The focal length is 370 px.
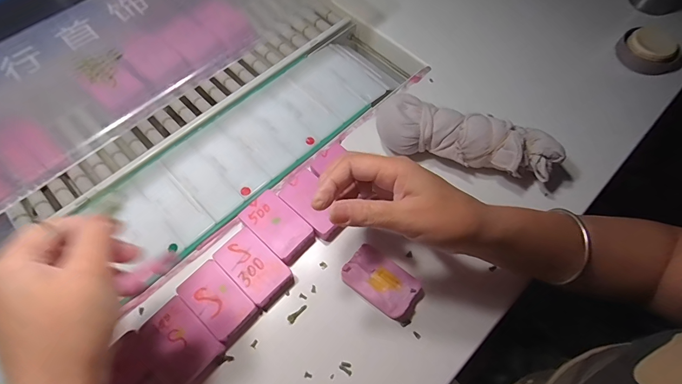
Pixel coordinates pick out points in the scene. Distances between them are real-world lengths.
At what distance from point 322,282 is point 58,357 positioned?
0.220 metres

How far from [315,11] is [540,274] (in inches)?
18.32

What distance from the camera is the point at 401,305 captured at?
34.5 cm

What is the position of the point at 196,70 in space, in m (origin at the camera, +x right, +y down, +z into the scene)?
(-0.185, -0.155, 0.466)

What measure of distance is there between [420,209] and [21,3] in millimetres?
689

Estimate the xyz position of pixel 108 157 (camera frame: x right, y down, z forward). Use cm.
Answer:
(-27.4, -4.1, 43.3)

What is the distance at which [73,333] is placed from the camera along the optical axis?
18.9 cm

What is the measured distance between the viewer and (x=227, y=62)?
489mm

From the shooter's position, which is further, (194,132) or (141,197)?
(194,132)

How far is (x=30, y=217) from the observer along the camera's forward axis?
1.318 ft

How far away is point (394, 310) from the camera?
0.345 m

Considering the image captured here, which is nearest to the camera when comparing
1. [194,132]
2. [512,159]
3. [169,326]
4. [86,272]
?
[86,272]

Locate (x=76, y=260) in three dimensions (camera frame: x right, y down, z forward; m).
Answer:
(-0.149, 0.039, 0.207)

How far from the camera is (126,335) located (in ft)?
1.073

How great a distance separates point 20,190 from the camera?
0.416 meters

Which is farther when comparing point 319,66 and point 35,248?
point 319,66

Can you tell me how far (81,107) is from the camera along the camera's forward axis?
0.426 meters

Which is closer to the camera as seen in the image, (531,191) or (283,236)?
(283,236)

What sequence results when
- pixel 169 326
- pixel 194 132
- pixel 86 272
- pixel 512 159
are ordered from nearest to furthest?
pixel 86 272 → pixel 169 326 → pixel 512 159 → pixel 194 132

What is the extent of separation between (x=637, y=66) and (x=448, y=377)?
1.578ft

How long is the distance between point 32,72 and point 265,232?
0.911 ft

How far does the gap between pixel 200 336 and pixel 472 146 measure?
1.062 feet

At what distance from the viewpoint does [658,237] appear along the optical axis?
320 millimetres
